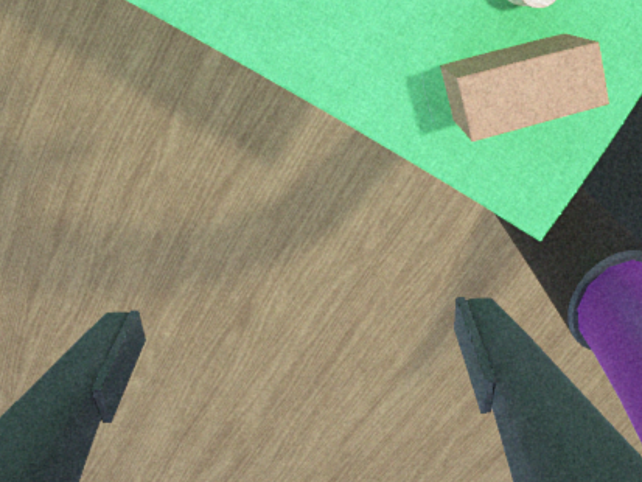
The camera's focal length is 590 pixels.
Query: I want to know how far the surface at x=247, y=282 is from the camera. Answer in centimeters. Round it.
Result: About 143 centimeters.
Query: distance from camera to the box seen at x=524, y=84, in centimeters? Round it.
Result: Looks like 31 centimeters.
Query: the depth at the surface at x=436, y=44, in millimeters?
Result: The surface at x=436, y=44 sits about 351 millimeters away.
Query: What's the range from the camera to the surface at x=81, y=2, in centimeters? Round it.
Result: The camera is 115 centimeters from the surface at x=81, y=2.
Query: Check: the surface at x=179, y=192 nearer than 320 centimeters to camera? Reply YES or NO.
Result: YES.
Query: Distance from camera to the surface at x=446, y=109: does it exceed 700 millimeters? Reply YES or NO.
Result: NO.
